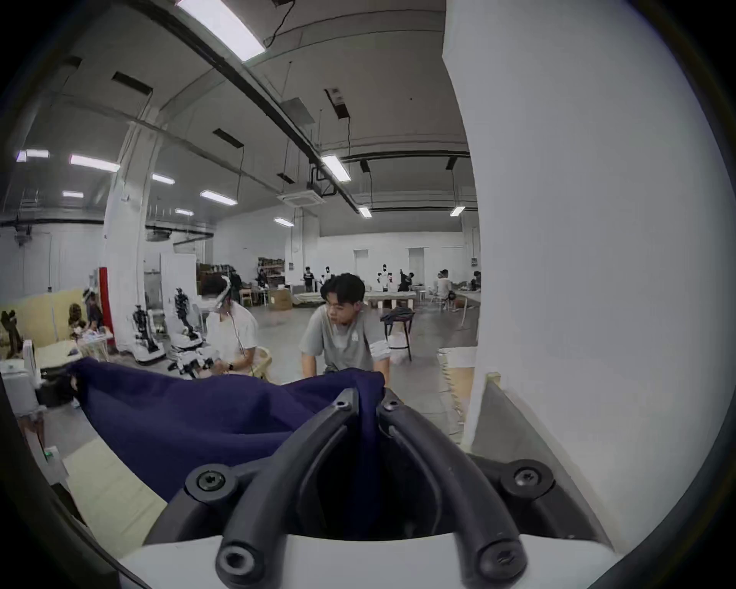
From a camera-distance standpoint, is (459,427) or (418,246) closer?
(459,427)

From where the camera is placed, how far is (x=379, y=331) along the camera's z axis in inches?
46.77

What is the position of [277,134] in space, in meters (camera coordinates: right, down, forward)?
(-2.431, -4.318, 4.514)

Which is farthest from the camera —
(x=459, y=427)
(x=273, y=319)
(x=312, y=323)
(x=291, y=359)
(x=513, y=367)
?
(x=273, y=319)

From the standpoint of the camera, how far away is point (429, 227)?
776.1 cm

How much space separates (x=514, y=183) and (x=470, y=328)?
435.7 cm

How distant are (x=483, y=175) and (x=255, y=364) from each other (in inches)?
71.30

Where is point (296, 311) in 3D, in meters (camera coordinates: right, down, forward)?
(-2.466, 0.547, 7.261)

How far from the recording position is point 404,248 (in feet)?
25.76

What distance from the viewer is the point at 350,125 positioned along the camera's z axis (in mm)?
4426

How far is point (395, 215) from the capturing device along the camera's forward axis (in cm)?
786.2

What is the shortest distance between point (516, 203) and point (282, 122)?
3.39 m

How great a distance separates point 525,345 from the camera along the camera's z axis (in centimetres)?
65.2

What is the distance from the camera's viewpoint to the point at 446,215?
769.9 cm

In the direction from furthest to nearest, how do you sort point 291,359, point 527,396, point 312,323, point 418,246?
point 418,246 > point 291,359 > point 312,323 > point 527,396

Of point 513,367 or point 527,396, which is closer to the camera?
point 527,396

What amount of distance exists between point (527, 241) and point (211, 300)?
162.3 centimetres

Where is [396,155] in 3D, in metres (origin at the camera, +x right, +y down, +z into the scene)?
(0.587, -2.832, 3.838)

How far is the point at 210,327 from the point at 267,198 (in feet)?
26.79

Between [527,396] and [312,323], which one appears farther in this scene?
[312,323]

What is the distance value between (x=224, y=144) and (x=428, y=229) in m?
7.46

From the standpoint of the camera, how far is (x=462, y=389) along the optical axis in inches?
80.96

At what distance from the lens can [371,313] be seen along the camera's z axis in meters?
1.23
